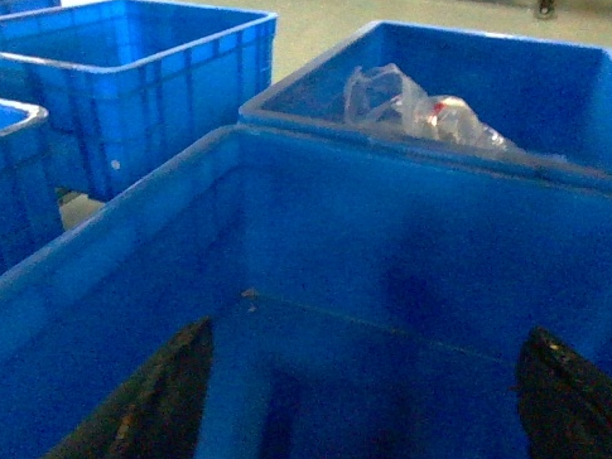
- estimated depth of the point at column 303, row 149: 38.2 cm
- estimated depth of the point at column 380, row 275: 40.9 cm
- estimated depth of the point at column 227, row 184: 39.1 cm
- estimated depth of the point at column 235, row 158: 39.4 cm
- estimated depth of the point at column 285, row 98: 47.5 cm
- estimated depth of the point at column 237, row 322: 43.1 cm
